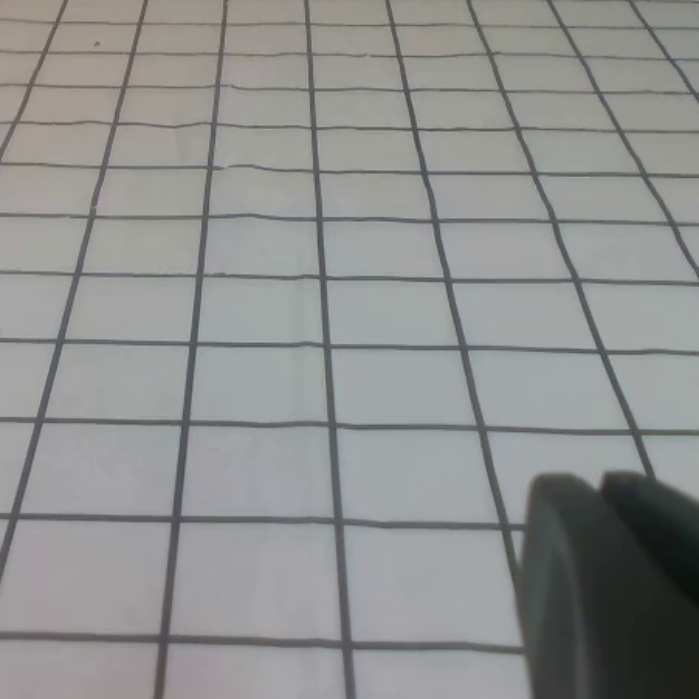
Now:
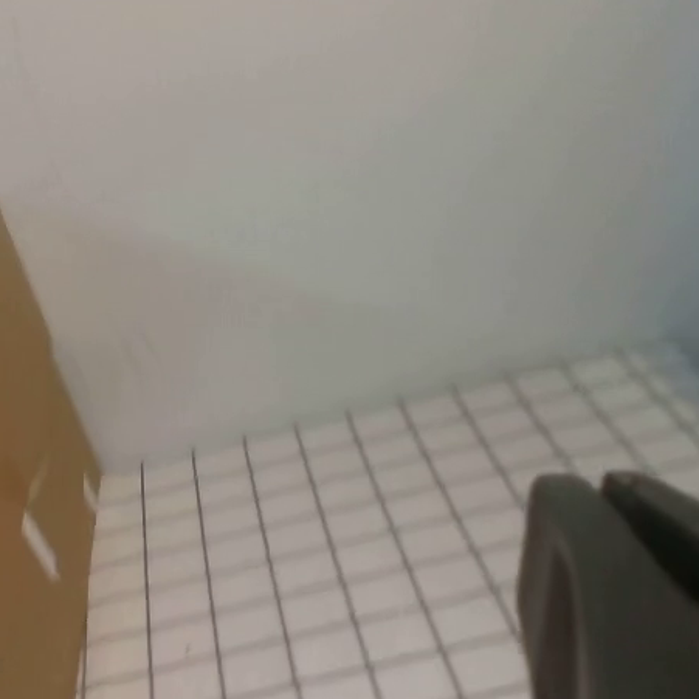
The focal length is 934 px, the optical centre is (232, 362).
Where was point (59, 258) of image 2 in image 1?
out of view
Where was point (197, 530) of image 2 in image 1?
out of view
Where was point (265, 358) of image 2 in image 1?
out of view
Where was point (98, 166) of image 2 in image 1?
out of view
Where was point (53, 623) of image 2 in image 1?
out of view
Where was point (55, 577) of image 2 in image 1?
out of view
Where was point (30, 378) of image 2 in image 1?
out of view
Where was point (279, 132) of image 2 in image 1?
out of view
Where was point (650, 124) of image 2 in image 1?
out of view
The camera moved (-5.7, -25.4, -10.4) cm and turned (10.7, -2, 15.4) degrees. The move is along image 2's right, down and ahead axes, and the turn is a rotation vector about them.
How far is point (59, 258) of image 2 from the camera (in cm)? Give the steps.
Match in image 1: out of view, so can't triangulate
Depth by eye ≈ 69.6 cm
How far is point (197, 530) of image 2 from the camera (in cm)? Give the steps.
Match in image 1: out of view, so can't triangulate
Depth by eye ≈ 75.7 cm
